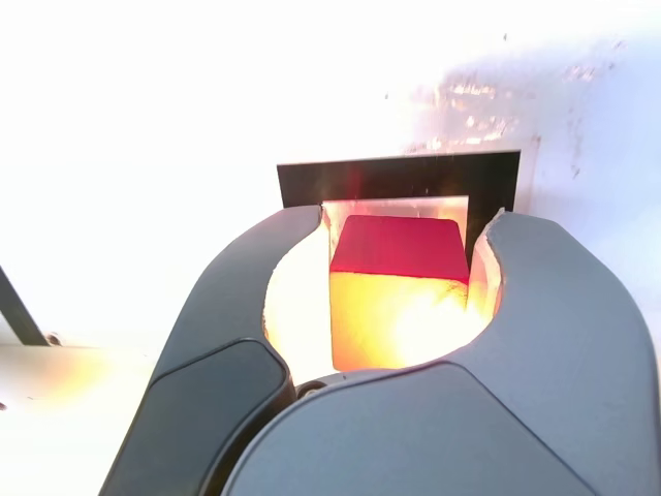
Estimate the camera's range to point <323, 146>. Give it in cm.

16.5cm

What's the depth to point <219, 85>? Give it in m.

0.159m

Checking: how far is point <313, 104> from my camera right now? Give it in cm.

15.7cm

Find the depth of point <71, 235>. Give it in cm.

20.7cm

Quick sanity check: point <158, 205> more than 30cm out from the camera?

No

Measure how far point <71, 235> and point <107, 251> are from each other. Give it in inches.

0.8in

